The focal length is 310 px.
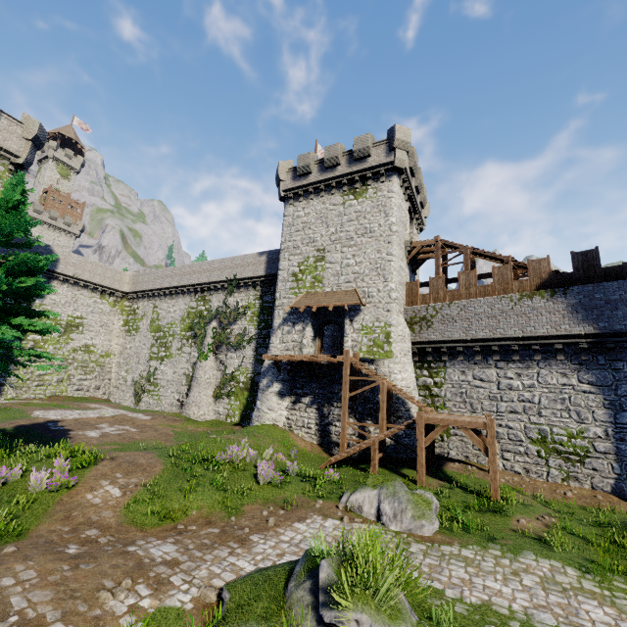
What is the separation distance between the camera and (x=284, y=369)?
23.8 meters

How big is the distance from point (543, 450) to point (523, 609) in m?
12.1

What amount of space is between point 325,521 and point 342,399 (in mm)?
8747

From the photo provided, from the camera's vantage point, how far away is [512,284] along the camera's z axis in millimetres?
19047

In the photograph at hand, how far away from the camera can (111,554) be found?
24.5 ft

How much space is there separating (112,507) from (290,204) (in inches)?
932

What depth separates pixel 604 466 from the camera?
14773mm

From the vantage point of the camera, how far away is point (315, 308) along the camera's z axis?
2283 cm

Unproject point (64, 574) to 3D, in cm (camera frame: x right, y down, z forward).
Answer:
(-510, 534, 642)

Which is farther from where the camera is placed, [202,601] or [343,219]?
[343,219]

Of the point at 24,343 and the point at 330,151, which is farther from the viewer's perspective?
the point at 24,343

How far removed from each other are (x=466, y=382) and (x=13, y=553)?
2056cm

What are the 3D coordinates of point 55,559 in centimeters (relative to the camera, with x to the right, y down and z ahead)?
(-566, 540, 687)

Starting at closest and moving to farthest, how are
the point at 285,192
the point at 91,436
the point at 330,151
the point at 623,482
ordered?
the point at 623,482 < the point at 91,436 < the point at 330,151 < the point at 285,192

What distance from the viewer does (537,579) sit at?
8.06 m

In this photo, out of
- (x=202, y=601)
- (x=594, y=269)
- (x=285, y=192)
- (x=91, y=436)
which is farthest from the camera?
(x=285, y=192)

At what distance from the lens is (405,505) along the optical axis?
35.7 feet

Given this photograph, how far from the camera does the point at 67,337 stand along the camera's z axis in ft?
112

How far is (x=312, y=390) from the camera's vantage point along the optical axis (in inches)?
891

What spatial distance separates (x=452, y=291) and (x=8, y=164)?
34.6 m

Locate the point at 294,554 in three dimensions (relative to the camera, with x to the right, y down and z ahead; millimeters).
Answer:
(-517, 6515, 8492)

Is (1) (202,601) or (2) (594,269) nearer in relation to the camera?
(1) (202,601)

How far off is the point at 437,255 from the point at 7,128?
34063mm
